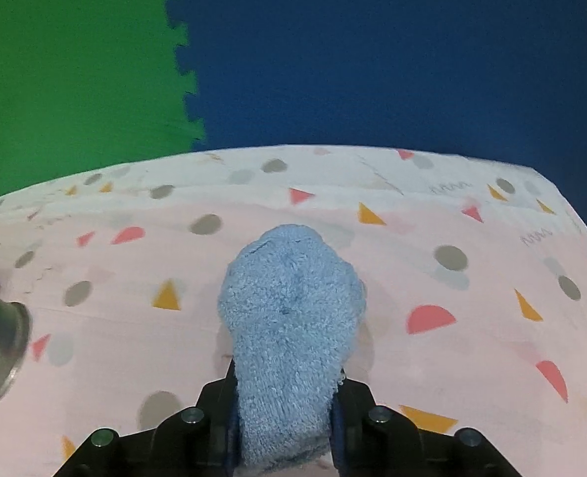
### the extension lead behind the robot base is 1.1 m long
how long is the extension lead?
1.1 m

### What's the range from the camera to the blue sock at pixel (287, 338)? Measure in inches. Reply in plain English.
3.6 inches from the camera.

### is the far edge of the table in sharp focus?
No, the far edge looks a bit soft and blurry.

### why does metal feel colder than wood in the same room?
Metal conducts heat away from your hand faster than wood does.

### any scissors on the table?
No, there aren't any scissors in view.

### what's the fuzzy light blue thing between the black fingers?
a bunched-up piece of fuzzy fabric

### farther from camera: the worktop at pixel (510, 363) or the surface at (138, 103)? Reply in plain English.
Farther: the surface at (138, 103)

